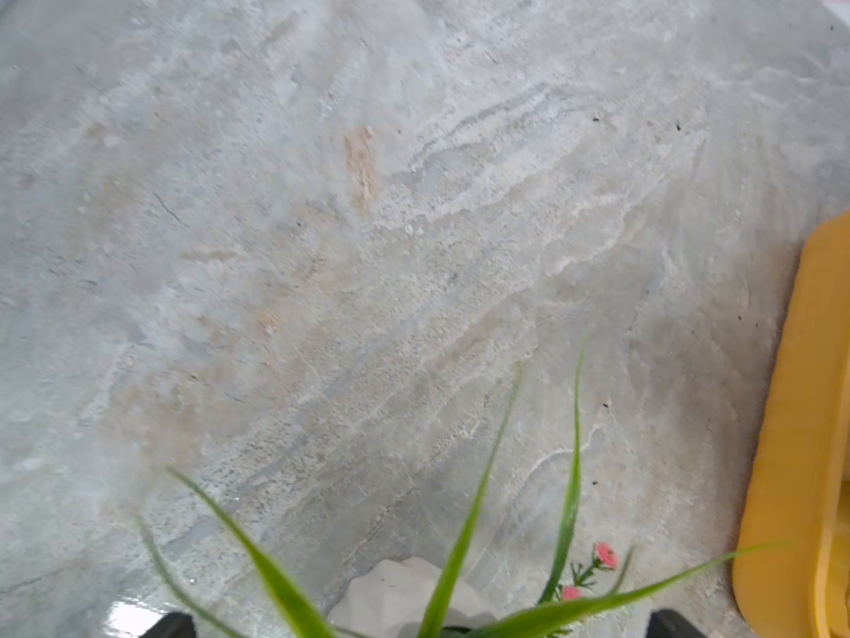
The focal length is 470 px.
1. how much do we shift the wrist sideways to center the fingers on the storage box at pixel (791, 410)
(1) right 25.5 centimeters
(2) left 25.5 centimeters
1
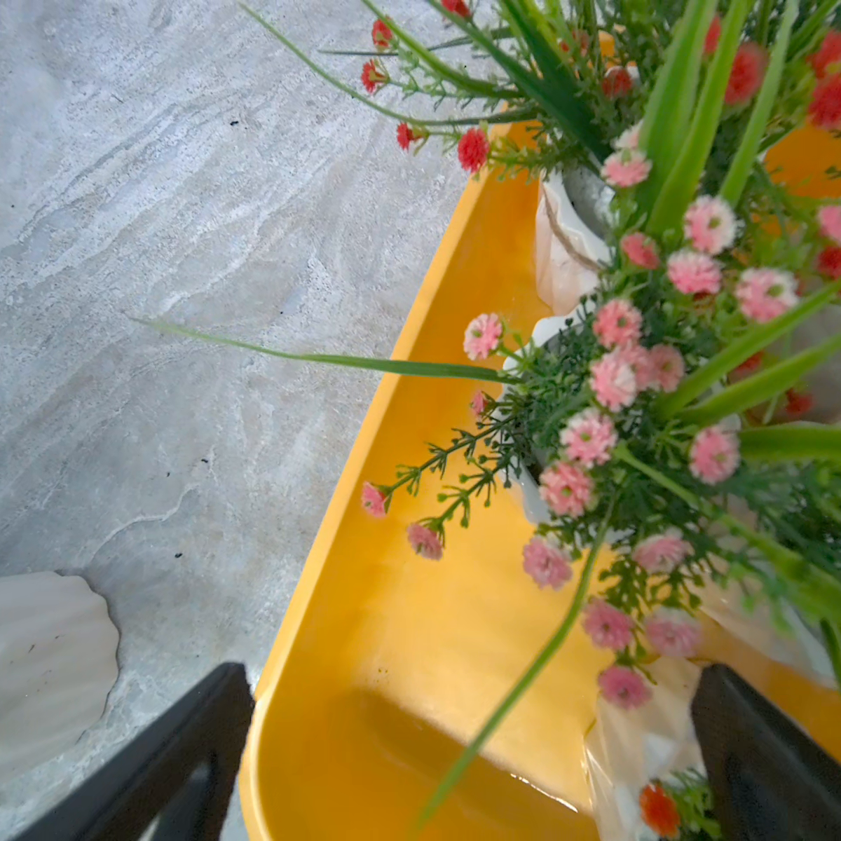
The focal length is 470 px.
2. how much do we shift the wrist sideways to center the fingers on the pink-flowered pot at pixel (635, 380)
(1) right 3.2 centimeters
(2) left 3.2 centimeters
1
